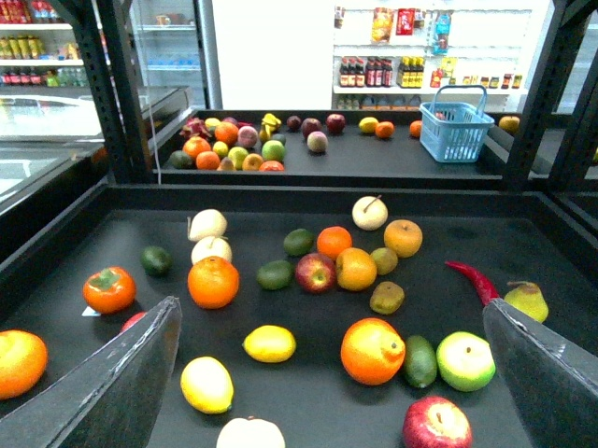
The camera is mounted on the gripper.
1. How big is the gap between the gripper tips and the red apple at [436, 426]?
Measured from the fingertips, the red apple at [436, 426] is 0.423 metres away.
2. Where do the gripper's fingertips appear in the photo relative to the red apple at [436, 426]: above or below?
The gripper's fingertips appear above the red apple at [436, 426] in the photo.
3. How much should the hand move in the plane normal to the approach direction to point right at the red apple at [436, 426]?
The in-plane displacement from the gripper axis to the red apple at [436, 426] amounts to 0.153 metres to the right and 0.348 metres down.
